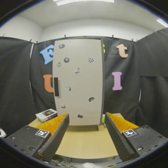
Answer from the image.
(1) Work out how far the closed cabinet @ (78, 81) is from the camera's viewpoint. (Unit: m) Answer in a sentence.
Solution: The estimated depth of the closed cabinet @ (78, 81) from the camera is 0.550m.
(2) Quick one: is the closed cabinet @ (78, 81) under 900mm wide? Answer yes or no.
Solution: Yes.
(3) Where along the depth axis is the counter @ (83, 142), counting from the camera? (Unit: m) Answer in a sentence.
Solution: The range from the camera to the counter @ (83, 142) is 0.475m.
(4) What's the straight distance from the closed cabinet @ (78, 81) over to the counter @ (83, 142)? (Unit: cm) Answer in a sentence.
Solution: The actual distance between the closed cabinet @ (78, 81) and the counter @ (83, 142) is close to 58.2cm.
